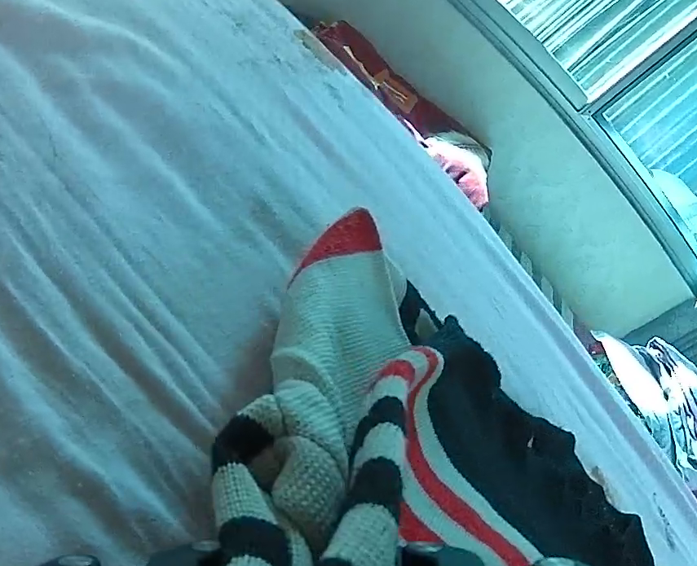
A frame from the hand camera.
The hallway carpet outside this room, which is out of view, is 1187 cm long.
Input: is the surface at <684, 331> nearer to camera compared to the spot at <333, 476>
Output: No.
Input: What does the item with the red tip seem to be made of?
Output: Knitted fabric
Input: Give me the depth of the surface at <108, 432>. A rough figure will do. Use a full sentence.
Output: Judging by eye, the surface at <108, 432> is 0.15 metres from the camera.
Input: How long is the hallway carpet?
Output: 1187 cm
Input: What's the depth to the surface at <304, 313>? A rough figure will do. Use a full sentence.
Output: The distance between the camera and the surface at <304, 313> comes out to 0.21 metres.
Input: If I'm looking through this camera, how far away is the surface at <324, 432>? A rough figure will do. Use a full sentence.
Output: Along the camera's viewing axis, the surface at <324, 432> is 0.16 metres out.
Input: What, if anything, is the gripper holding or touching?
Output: Parts of the gripper show at the bottom edge next to some striped knitted fabric, but it isn't clear whether they are touching it.
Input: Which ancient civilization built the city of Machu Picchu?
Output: The Inca civilization built Machu Picchu.
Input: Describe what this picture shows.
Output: A tilted view of a pale, wrinkled sheet with knitted items in cream, black and red lying on it, near a wall and a window, with more fabric items along the far side.
